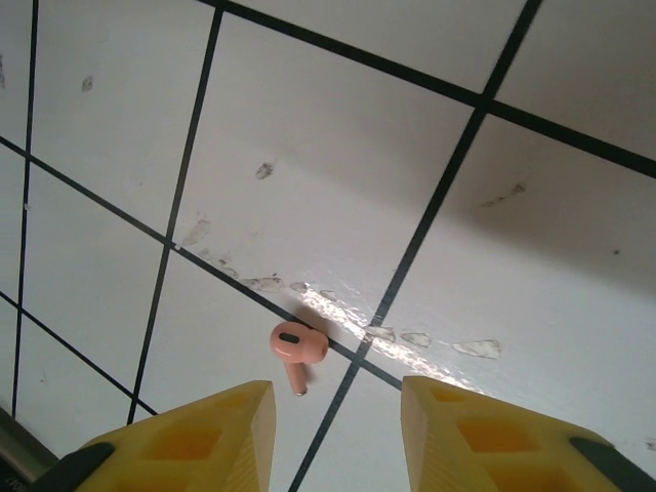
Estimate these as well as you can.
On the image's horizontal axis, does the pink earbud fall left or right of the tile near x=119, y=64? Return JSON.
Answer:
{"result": "right"}
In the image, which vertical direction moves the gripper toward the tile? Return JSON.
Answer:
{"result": "up"}
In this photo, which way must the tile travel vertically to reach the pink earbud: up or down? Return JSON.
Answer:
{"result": "down"}
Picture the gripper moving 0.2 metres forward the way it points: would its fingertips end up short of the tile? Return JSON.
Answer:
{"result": false}
